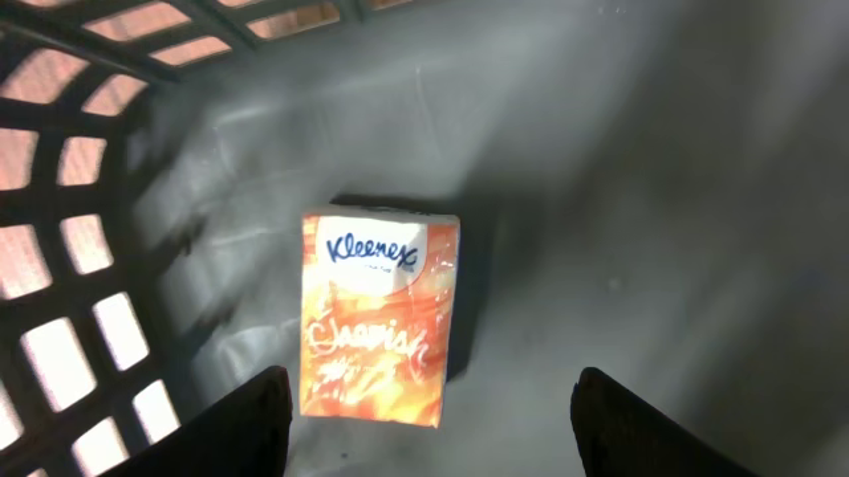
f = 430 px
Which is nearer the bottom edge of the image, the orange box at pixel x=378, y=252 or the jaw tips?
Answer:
the jaw tips
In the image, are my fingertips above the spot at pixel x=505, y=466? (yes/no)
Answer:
yes
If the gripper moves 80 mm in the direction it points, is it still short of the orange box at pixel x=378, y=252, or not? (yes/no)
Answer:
no
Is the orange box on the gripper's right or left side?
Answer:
left
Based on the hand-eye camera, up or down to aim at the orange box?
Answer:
up
